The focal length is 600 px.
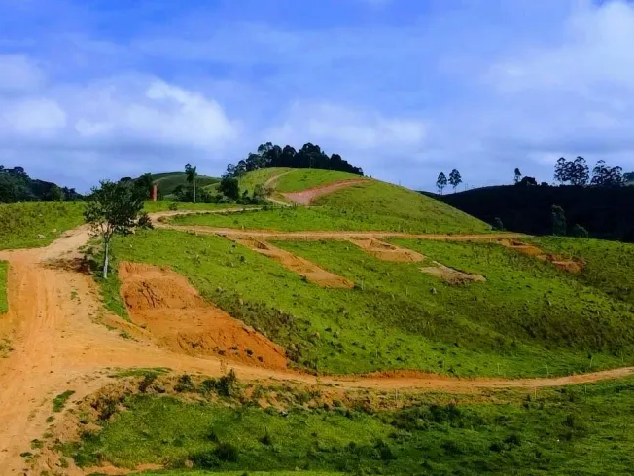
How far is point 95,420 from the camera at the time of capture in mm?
21148

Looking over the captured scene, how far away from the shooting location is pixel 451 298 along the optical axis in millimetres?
52969

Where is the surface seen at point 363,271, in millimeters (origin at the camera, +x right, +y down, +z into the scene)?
(4242, 3054, 55056)

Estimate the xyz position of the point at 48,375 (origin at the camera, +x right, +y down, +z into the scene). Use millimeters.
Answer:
(-11107, 5665, 24274)

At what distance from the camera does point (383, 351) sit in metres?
38.3

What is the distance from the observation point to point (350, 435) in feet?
84.2

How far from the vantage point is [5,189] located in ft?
256

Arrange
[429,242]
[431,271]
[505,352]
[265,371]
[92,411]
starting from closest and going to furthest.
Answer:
[92,411] < [265,371] < [505,352] < [431,271] < [429,242]

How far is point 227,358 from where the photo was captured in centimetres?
3203

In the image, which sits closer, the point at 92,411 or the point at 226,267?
the point at 92,411

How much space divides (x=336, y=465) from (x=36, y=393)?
38.5 ft

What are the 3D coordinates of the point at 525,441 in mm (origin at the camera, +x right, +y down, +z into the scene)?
(9714, 9479, 28065)

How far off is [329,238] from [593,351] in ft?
90.0

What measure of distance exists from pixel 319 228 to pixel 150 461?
50.0 meters

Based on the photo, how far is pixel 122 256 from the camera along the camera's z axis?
4149 centimetres

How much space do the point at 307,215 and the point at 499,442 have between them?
49.2m

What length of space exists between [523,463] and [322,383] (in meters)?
10.6

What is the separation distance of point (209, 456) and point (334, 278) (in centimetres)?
2984

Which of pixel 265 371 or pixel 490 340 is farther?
pixel 490 340

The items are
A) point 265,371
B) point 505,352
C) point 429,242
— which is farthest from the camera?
point 429,242

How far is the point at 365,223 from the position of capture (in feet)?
248

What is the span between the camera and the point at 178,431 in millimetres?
21966

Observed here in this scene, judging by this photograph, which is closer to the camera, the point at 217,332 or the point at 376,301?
the point at 217,332
